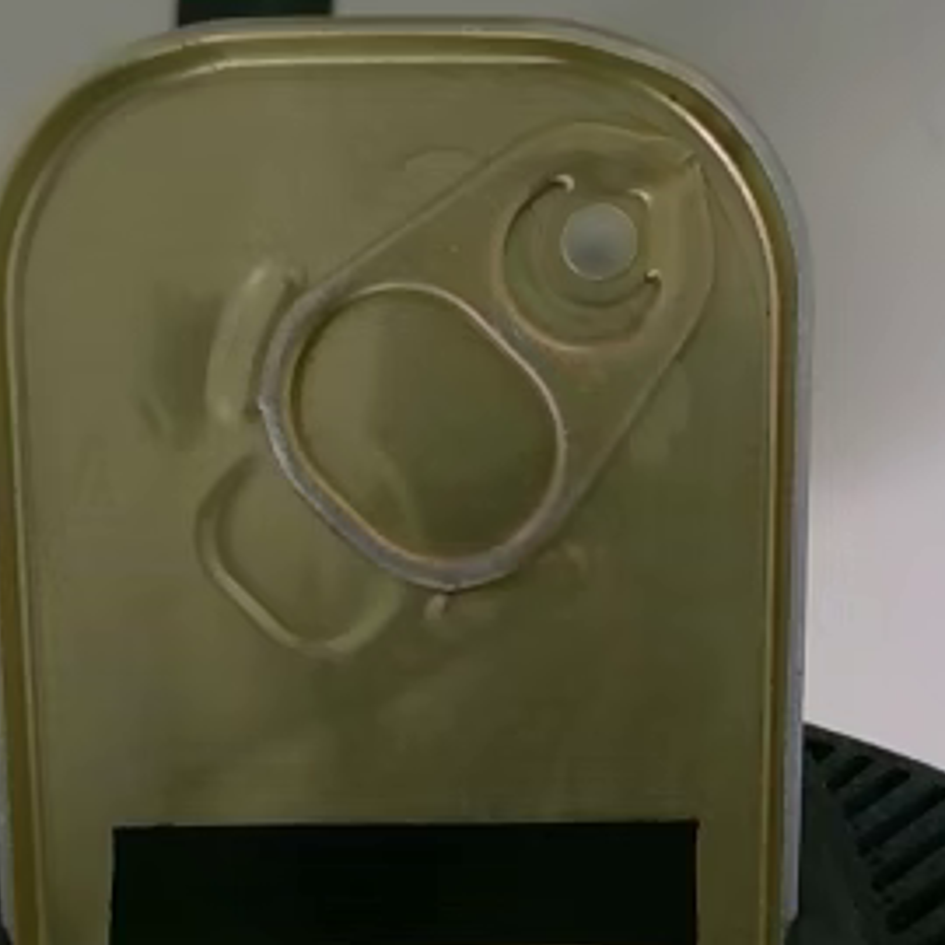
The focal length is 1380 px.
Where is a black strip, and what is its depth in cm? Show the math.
Location: (491, 883)
Opposite edges: (113, 892), (694, 887)
Span in the image = √((694 − 113)² + (892 − 887)²) = 581 px
Physical span ≈ 3.9 cm
Depth = focal length × physical span / span in the image = 1380 × 3.9 / 581 = 9.3 cm
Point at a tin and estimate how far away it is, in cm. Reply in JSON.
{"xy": [390, 334], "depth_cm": 8.8}
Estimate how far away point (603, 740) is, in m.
0.091
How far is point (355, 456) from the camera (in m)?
0.089
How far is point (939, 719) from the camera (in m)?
0.191
